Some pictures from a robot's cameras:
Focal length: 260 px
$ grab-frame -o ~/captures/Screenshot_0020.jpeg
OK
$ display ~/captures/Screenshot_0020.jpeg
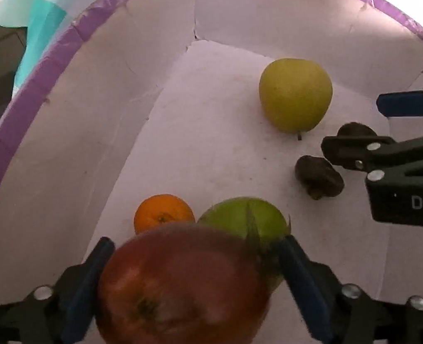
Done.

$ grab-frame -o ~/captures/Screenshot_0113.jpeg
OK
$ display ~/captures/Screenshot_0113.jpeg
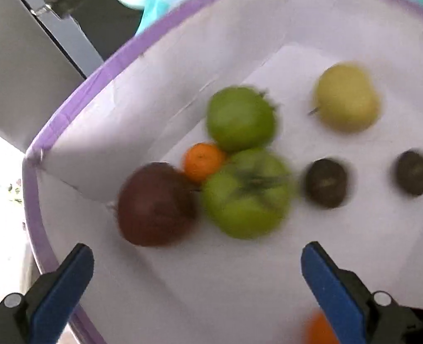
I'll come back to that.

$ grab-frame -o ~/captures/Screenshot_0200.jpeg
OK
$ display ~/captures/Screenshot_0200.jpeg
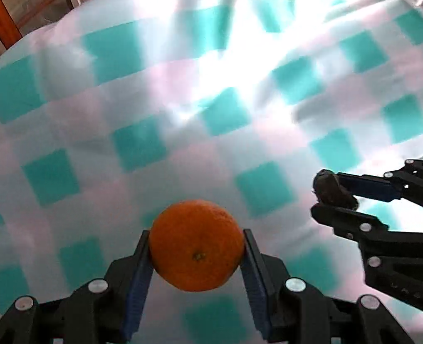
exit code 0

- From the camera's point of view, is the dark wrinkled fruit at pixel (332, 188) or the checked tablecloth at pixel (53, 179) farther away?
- the checked tablecloth
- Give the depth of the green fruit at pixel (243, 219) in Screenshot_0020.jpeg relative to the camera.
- 129 mm
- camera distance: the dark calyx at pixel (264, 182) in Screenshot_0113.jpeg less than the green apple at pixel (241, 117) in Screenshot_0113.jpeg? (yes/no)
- yes
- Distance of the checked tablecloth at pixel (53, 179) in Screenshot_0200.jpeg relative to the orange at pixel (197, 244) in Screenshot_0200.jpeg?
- 232 mm
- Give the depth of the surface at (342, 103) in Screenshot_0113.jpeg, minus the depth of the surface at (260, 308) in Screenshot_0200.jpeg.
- 118 mm
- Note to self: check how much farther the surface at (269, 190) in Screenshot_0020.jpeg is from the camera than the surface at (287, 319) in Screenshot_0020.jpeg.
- 37 mm
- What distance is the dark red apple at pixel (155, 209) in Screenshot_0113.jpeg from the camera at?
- 178 mm
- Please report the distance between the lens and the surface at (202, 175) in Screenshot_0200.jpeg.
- 285 mm
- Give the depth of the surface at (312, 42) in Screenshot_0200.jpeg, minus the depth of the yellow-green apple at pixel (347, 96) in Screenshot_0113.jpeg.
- 119 mm
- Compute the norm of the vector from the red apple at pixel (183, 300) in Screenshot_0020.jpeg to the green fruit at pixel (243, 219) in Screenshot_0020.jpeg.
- 62 mm
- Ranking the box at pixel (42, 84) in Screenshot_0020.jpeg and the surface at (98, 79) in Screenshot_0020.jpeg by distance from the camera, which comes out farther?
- the surface at (98, 79) in Screenshot_0020.jpeg
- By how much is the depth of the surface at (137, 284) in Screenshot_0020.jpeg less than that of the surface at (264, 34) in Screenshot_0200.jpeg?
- 213 mm
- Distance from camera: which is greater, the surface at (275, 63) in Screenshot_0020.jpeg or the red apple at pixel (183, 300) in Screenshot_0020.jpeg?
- the surface at (275, 63) in Screenshot_0020.jpeg
